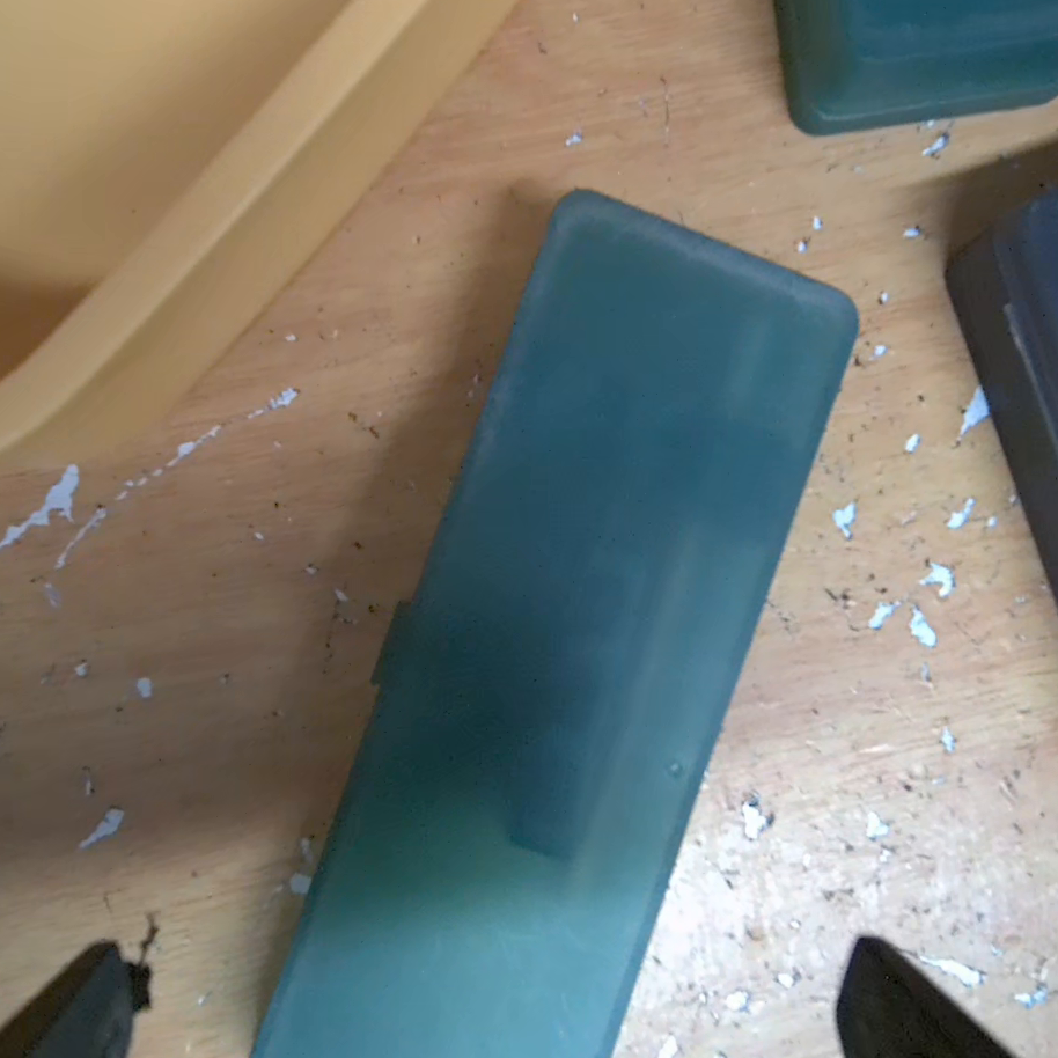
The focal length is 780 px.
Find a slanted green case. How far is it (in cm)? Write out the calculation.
Pixel: (542, 681)
Endpoints: (378, 671), (701, 781)
Size in pixels = sqrt((701 - 378)^2 + (781 - 671)^2) = 341 px
True size ≈ 6.9 cm
Depth = focal length * true size / size in pixels = 780 * 6.9 / 341 = 15.8 cm
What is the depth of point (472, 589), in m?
0.159
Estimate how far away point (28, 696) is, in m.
0.178
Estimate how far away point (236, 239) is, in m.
0.115
